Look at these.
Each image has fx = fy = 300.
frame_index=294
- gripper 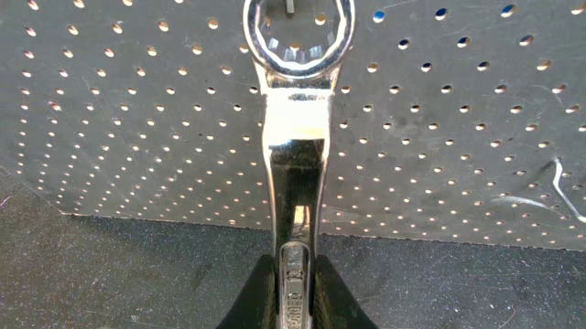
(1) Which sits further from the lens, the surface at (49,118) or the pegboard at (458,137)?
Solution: The surface at (49,118).
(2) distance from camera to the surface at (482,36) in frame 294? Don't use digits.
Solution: Thirteen centimetres.
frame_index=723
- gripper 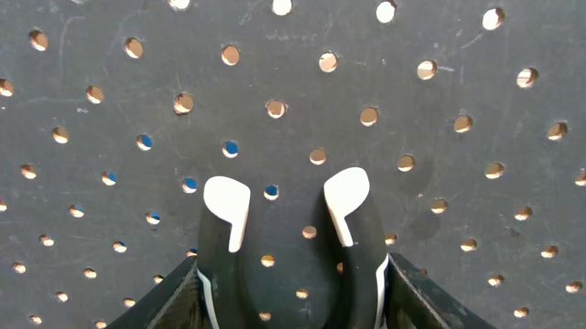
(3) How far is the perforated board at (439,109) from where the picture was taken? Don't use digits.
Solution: Eight centimetres.
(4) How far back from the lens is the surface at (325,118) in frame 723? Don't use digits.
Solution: Eight centimetres.
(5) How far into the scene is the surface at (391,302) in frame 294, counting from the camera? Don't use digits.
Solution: Twenty-five centimetres.
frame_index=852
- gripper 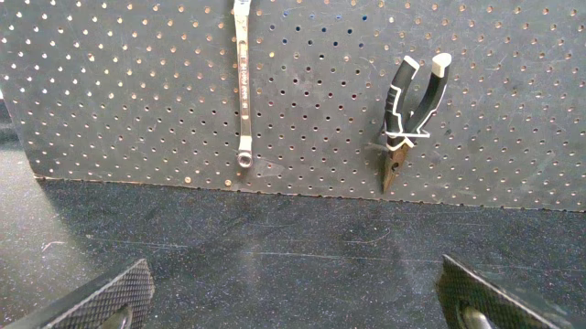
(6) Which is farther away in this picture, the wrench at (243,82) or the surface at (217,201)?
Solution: The surface at (217,201).
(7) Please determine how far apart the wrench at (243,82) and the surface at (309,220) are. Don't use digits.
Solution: Seventeen centimetres.
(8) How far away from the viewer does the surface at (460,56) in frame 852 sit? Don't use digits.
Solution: Thirty centimetres.
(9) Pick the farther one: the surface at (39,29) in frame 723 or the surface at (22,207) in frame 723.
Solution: The surface at (22,207) in frame 723.
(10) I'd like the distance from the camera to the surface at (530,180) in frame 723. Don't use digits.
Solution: Nine centimetres.
